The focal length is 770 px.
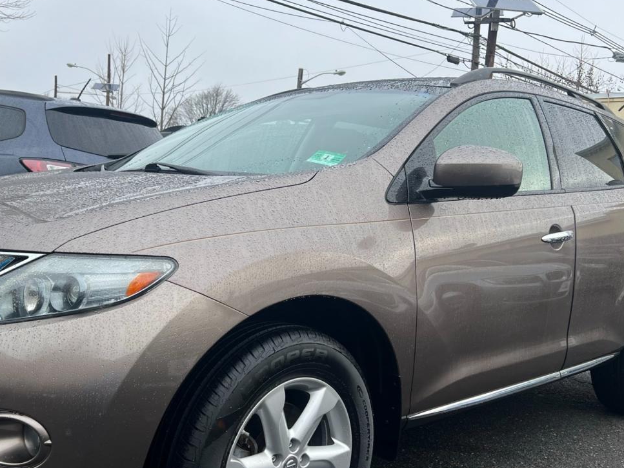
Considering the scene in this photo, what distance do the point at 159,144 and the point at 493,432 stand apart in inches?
81.2

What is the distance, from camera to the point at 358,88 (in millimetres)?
3249

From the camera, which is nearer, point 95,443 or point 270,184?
point 95,443

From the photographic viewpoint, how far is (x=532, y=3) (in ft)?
59.5

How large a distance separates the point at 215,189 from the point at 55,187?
1.85 feet

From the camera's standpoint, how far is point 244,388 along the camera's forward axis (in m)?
1.94

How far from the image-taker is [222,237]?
201 centimetres

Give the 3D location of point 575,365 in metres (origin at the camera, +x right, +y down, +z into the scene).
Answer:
(1.14, 0.58, 3.43)

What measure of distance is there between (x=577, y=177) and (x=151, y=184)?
6.57 ft

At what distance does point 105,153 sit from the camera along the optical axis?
5554 millimetres

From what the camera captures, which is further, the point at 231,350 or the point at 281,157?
the point at 281,157

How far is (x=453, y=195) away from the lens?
2.57 m

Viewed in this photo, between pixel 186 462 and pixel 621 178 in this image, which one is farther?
pixel 621 178

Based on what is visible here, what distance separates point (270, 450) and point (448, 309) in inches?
32.2

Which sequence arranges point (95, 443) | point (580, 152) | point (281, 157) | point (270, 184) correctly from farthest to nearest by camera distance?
point (580, 152) > point (281, 157) > point (270, 184) > point (95, 443)

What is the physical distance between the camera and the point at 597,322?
346 cm

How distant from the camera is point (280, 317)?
86.4 inches

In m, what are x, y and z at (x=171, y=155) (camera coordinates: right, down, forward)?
(-0.57, -0.32, 3.08)

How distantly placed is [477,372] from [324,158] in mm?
946

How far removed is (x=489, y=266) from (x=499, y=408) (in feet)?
5.29

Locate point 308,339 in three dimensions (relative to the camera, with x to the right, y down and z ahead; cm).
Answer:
(-1, 29, 212)

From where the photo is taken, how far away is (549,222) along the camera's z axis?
10.2 ft

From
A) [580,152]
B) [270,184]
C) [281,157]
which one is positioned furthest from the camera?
[580,152]
